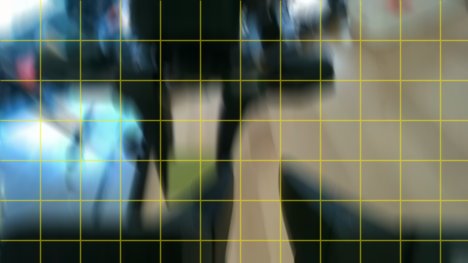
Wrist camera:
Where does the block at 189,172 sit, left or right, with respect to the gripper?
left

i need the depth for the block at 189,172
15.7 centimetres

